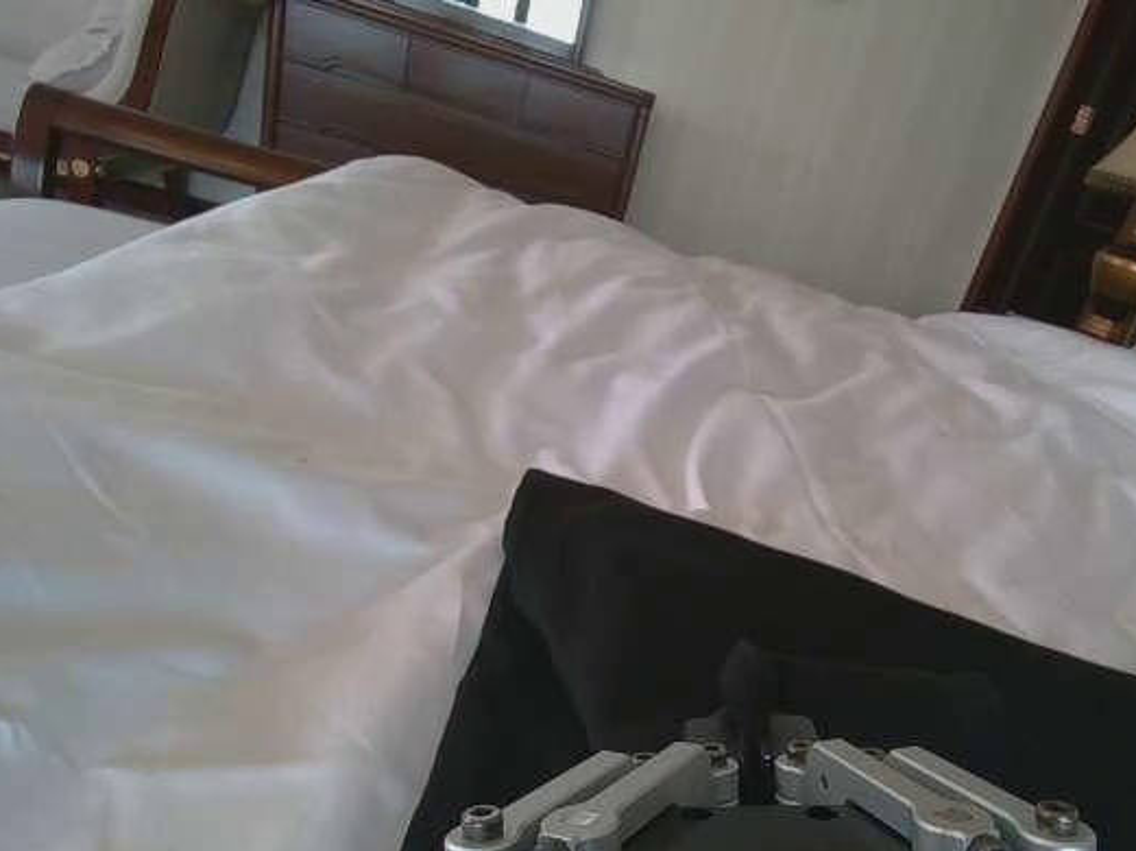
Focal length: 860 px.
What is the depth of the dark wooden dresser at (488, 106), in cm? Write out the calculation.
Actual size ≈ 113.2 cm
Edge pixels: (268, 64), (641, 135)
Apparent size = √((641 - 268)² + (135 - 64)²) = 380 px
Distance from the camera = focal length · actual size / apparent size = 860 · 113.2 / 380 = 256.2 cm
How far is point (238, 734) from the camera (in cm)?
24.9
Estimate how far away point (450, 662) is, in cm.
29.6
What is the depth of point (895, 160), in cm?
342.3
